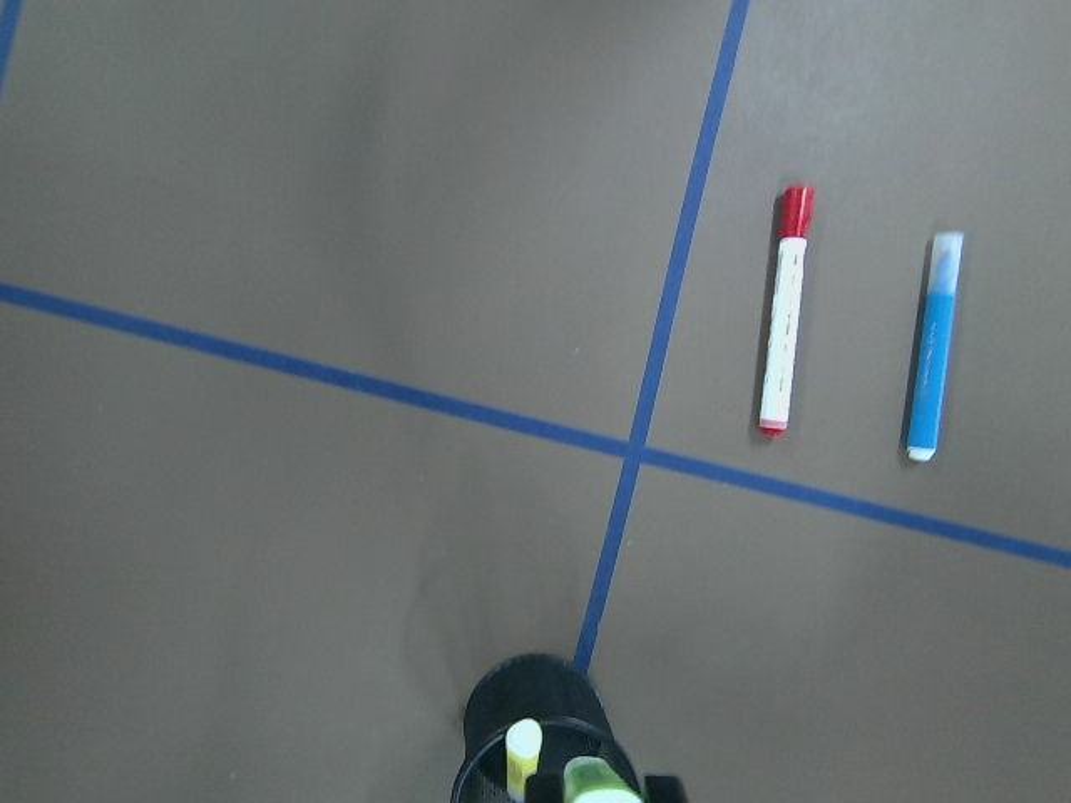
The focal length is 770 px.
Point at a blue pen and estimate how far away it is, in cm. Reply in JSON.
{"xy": [934, 343], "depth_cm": 45.8}
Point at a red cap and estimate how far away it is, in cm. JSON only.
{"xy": [797, 213], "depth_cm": 45.1}
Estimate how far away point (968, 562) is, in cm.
47.0
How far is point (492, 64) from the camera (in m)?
0.447
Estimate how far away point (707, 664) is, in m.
0.460
